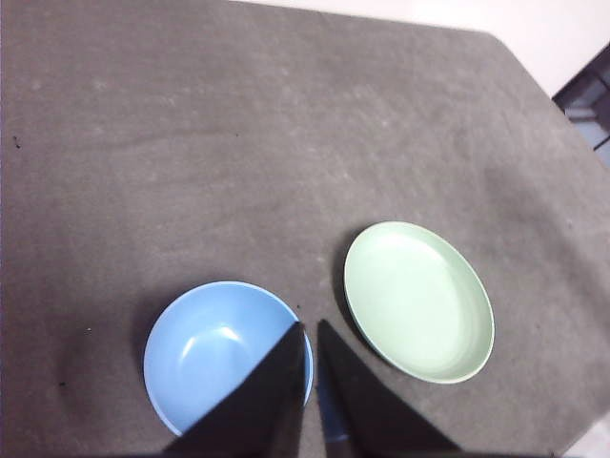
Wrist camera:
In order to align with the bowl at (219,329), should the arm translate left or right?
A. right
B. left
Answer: B
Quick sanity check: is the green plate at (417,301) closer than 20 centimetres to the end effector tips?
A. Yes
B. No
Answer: B
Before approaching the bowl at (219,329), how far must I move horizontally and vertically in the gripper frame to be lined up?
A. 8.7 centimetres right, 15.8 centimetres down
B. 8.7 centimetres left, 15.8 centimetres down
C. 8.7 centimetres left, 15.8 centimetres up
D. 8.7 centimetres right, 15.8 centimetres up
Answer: B
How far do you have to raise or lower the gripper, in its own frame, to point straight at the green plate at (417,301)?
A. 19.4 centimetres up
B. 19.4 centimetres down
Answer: B
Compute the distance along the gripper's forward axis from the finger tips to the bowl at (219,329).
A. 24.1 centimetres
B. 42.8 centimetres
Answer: A
